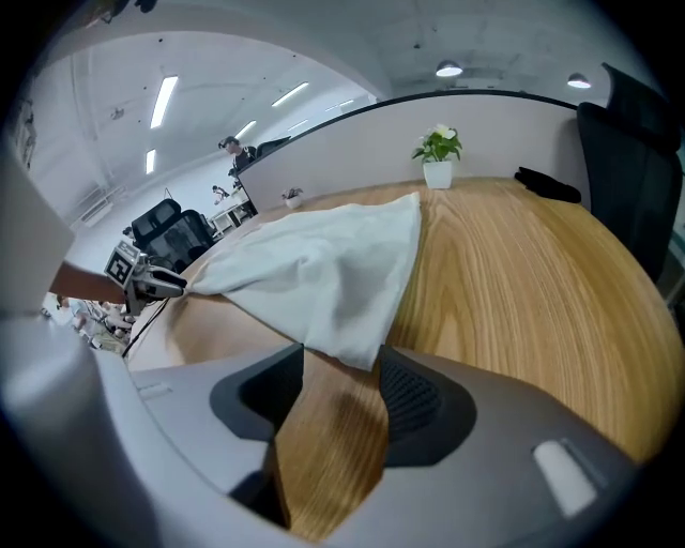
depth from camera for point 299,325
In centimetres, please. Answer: ~14.9 centimeters.
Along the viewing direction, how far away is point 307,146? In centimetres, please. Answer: ~49.6 centimeters.
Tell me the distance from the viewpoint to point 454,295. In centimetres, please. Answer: ~12.9 centimeters.
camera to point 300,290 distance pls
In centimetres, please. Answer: ~18.9 centimeters.
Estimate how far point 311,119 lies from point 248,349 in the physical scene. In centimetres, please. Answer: ~577.0 centimeters.
